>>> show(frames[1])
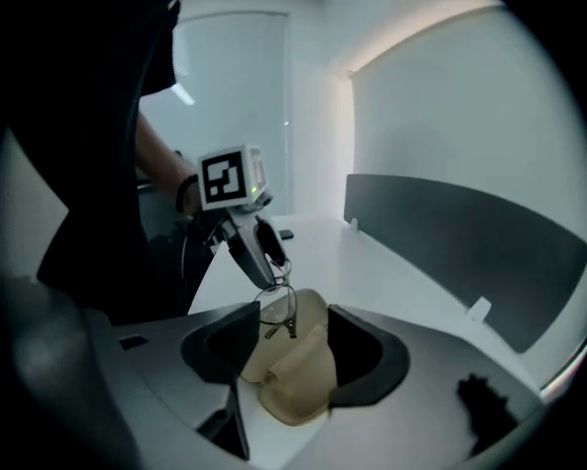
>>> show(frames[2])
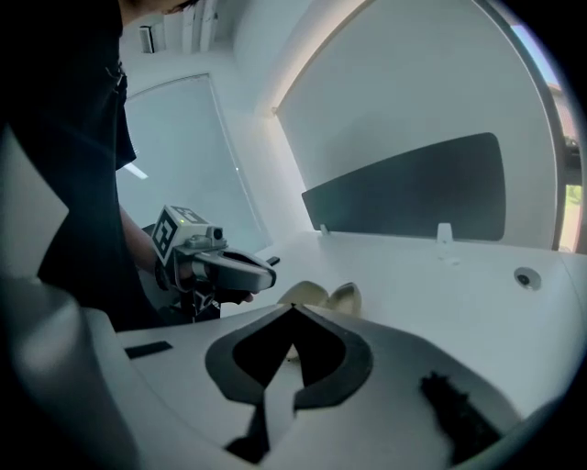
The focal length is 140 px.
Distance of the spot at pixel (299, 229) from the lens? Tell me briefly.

It's about 103.2 centimeters away.

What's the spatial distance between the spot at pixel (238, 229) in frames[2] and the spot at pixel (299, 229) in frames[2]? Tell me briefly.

Estimated: 43.9 centimeters.

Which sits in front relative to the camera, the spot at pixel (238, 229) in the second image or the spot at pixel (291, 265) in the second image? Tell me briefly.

The spot at pixel (291, 265) in the second image is nearer.

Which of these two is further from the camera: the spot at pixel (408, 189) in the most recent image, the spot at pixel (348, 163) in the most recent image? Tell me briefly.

That's the spot at pixel (348, 163) in the most recent image.

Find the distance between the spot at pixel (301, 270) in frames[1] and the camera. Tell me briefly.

The depth is 35.5 centimeters.

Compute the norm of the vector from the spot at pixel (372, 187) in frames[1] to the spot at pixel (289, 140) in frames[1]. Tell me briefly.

My estimate is 55.8 centimeters.

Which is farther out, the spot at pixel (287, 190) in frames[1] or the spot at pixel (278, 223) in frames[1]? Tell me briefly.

My answer is the spot at pixel (287, 190) in frames[1].

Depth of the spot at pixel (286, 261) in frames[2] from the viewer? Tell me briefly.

The depth is 57.5 centimeters.

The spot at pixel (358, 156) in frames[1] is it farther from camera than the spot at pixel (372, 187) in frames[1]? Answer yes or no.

yes

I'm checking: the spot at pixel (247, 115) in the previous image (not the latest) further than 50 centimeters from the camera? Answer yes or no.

yes

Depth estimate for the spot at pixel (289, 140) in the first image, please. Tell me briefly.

72.3 centimeters, roughly.

